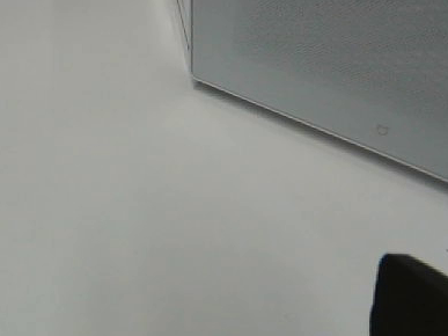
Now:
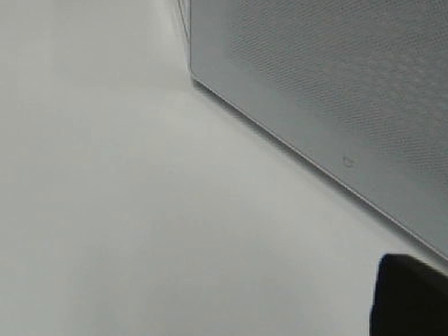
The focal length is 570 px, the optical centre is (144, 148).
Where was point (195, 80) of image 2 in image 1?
[198, 82]
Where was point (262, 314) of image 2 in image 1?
[261, 314]
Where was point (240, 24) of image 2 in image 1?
[239, 25]
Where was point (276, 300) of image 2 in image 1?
[275, 300]
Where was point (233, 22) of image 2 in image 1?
[232, 22]
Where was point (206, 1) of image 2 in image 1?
[205, 2]
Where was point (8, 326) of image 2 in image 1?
[8, 325]
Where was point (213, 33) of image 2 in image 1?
[212, 33]
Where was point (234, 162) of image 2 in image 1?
[233, 162]
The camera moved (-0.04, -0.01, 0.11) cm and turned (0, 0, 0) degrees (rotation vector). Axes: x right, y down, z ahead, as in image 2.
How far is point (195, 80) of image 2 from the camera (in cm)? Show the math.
Same point in image 1: (198, 82)
Lens distortion: small
Without the rotation = (198, 82) rotated by (0, 0, 0) degrees = (198, 82)
Parallax in x = 198 − 195 = 3 px, too small to triangulate
Depth ≈ 53.6 cm
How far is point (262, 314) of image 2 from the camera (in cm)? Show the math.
Same point in image 1: (261, 314)
Lens distortion: small
Without the rotation = (261, 314) rotated by (0, 0, 0) degrees = (261, 314)
Parallax in x = 261 − 262 = -1 px, too small to triangulate
Depth ≈ 37.7 cm
